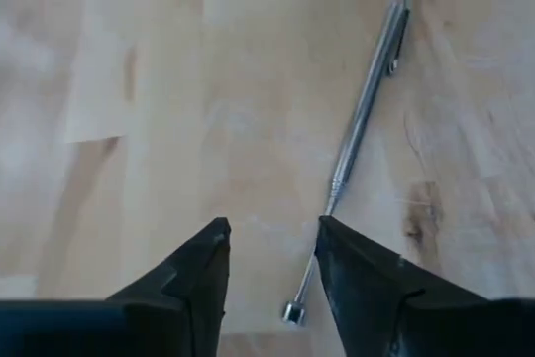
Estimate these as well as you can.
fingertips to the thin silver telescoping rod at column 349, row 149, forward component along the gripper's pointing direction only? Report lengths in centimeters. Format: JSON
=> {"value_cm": 4.9}
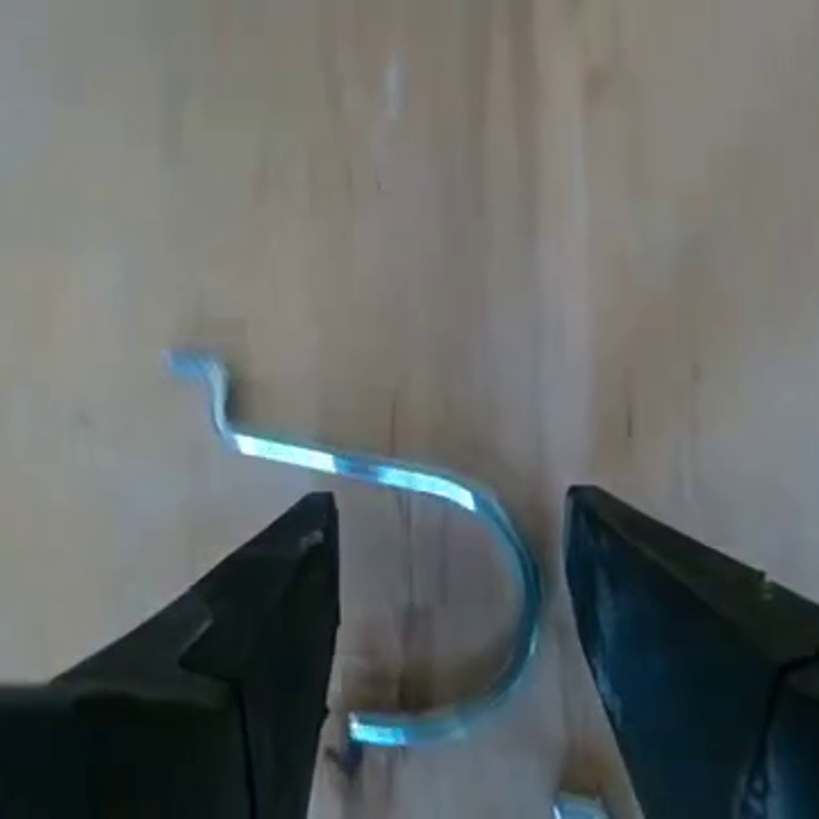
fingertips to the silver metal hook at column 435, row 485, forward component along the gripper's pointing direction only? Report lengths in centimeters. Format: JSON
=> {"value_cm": 0.6}
